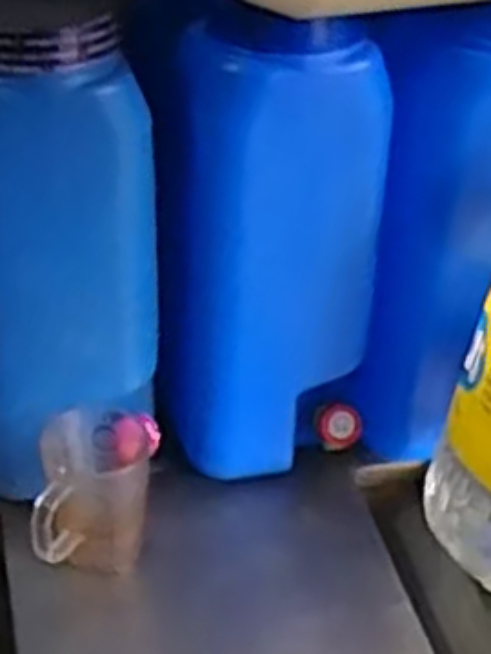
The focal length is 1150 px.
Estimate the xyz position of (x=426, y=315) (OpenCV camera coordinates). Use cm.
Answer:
(15.2, -0.9, 98.8)

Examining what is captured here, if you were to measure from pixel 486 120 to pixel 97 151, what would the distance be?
0.30 metres

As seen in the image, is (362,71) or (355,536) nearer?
(362,71)

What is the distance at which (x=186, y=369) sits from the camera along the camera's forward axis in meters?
1.00

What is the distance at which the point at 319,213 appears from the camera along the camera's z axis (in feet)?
3.08

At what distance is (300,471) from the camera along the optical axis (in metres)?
1.06

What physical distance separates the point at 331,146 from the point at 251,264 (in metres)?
0.11

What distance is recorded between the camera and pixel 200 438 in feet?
3.34

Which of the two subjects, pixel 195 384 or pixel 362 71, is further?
pixel 195 384

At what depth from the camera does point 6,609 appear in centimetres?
93.2

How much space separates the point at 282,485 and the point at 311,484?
27 mm

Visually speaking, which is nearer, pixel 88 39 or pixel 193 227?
pixel 88 39

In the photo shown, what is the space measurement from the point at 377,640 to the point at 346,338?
0.26m

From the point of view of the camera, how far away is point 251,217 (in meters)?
0.92

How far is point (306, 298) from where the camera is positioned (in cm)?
97.4

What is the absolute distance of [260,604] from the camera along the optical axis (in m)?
0.94

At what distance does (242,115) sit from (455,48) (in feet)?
0.54

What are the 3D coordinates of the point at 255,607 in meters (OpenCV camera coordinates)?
(0.008, 0.230, 0.932)

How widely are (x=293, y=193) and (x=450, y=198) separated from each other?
12.6cm

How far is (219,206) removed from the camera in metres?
0.92

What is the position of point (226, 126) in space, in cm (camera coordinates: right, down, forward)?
(-1.5, -15.2, 88.9)
